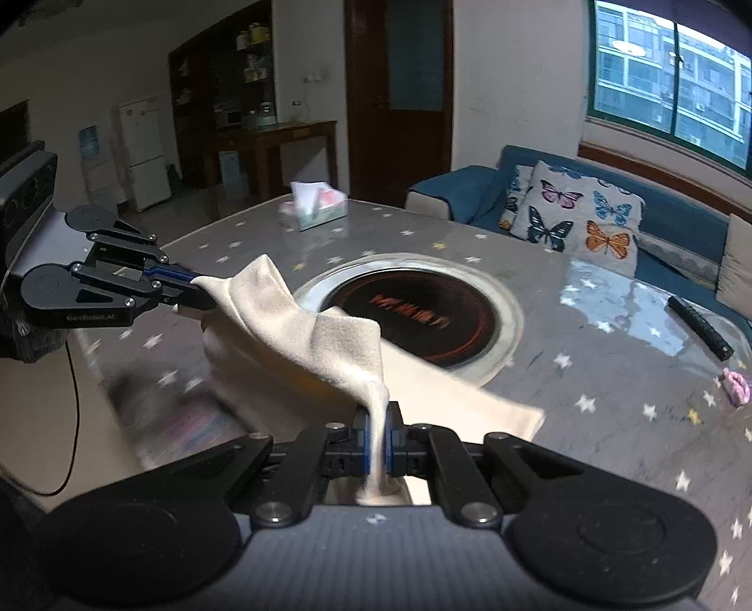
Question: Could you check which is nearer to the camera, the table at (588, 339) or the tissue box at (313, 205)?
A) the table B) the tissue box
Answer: A

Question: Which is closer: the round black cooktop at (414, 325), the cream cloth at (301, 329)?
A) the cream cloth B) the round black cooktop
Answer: A

